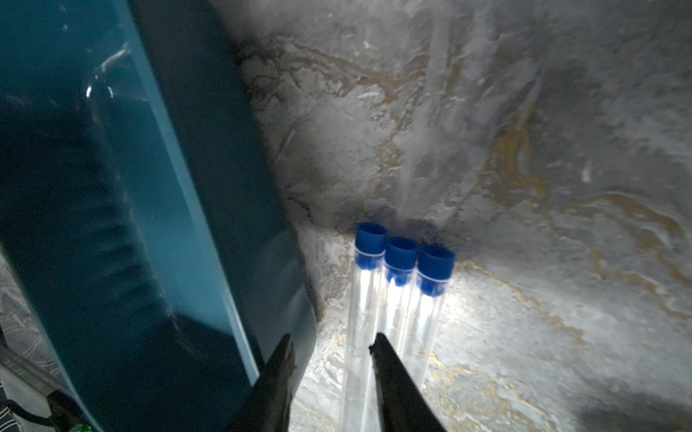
Q1. If you measured from the camera, would pixel (420, 86) or pixel (332, 240) be closer?
A1. Pixel (420, 86).

Q2. If you measured from the camera, would pixel (390, 193) or pixel (201, 223) be closer?
A2. Pixel (201, 223).

Q3. If you measured from the camera, would pixel (54, 145) or pixel (416, 308) be closer?
A3. Pixel (416, 308).

Q4. How distant is pixel (416, 308) from pixel (420, 86) (mm)?
A4. 102 mm.

Q5. i need the depth for pixel (331, 301)
Report lengths in mm.
A5. 148 mm.

